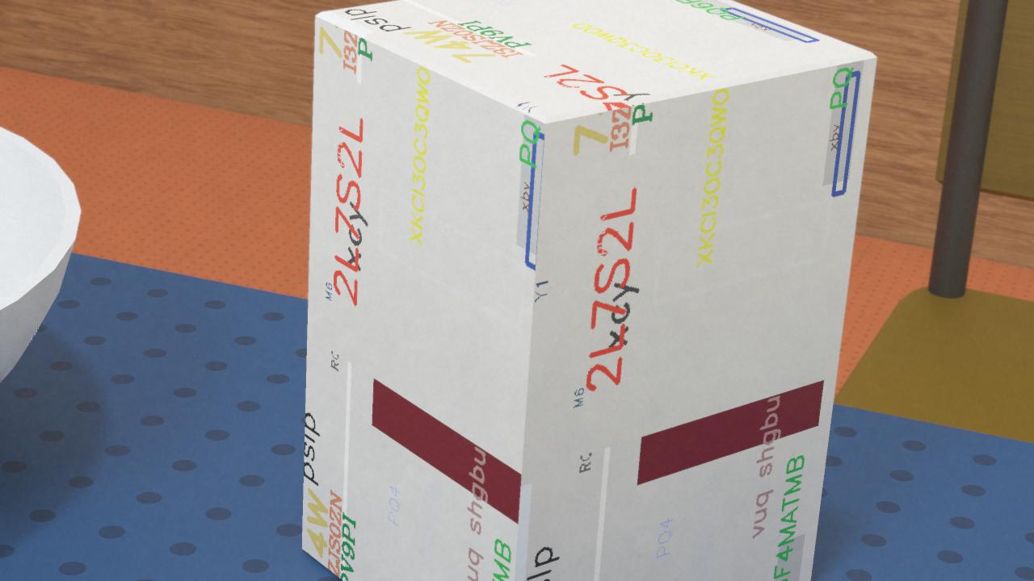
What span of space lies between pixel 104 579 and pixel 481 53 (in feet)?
0.426

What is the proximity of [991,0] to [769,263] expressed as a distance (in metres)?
1.252

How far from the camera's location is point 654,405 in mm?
401

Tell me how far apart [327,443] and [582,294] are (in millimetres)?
78

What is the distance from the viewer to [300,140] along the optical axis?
329.6 cm

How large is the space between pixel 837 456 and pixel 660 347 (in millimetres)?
120

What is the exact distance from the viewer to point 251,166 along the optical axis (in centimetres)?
318.3

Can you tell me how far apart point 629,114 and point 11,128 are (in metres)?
2.996

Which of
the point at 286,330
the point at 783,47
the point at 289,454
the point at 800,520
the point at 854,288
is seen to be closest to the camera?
the point at 783,47

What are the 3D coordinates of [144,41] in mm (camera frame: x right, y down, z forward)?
(-558, -373, 3408)

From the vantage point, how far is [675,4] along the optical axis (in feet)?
1.400

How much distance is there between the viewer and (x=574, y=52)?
0.395 m

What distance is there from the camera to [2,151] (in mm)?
504

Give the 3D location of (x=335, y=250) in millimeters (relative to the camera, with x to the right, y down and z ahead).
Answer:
(-33, -7, 419)

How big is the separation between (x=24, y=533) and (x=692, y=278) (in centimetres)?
14.9

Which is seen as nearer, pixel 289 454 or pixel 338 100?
pixel 338 100

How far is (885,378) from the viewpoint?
156.1 centimetres

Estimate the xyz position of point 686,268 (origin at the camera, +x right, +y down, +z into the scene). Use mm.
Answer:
(29, -4, 394)

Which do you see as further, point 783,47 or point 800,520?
point 800,520

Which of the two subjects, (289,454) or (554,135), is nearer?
(554,135)

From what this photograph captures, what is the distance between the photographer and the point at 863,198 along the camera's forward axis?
3058 mm

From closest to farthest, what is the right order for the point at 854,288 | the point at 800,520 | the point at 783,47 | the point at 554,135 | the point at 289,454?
the point at 554,135 < the point at 783,47 < the point at 800,520 < the point at 289,454 < the point at 854,288

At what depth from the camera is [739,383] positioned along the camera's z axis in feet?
1.357
